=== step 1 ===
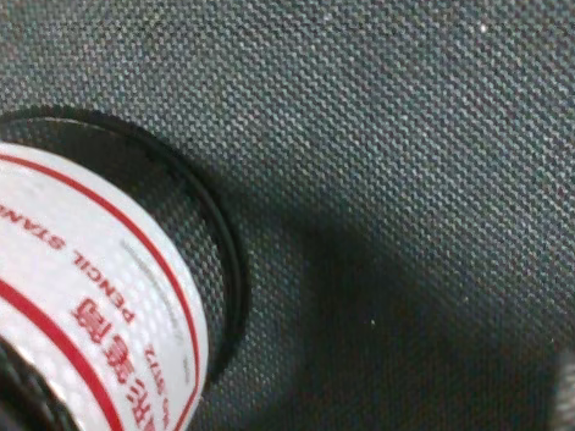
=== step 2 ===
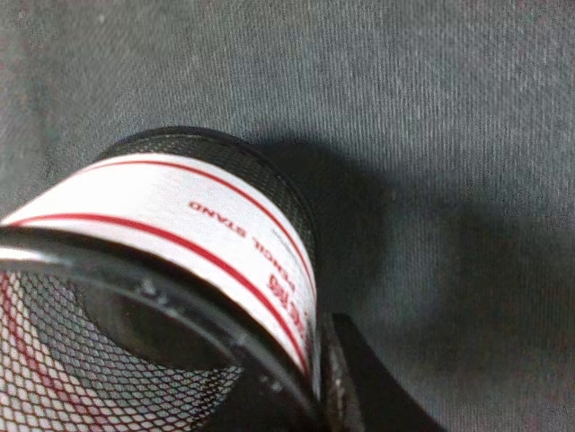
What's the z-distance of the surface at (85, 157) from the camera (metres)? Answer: 0.219 m.
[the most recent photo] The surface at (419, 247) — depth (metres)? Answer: 0.203 m or so.
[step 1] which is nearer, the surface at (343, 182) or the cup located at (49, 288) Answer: The cup located at (49, 288) is nearer the lens.
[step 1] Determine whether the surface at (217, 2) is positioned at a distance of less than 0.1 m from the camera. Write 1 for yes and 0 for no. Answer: 0
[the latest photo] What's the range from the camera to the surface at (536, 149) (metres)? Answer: 0.185 m, roughly.
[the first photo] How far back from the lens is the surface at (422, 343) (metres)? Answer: It's roughly 0.175 m from the lens.
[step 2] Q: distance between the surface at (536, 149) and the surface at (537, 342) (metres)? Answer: They're about 0.073 m apart.
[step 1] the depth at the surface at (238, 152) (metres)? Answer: It's 0.167 m away.
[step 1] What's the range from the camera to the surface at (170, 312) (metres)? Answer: Roughly 0.129 m from the viewpoint.
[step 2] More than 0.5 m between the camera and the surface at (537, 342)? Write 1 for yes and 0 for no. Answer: 0
